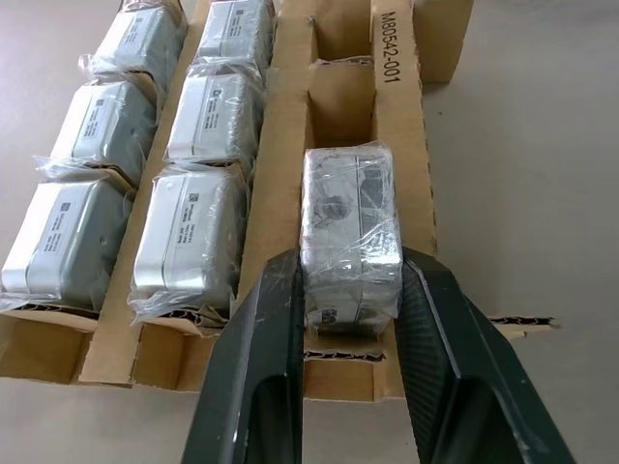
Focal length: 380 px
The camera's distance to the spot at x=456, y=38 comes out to seventeen centimetres.
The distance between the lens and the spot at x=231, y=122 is thirteen centimetres.
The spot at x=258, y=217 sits twelve centimetres from the camera.
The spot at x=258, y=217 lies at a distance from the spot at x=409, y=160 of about five centimetres.
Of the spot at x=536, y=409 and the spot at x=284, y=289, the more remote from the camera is the spot at x=284, y=289.
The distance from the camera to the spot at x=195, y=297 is ten centimetres.
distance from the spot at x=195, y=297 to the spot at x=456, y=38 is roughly sixteen centimetres
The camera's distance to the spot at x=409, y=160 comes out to thirteen centimetres.
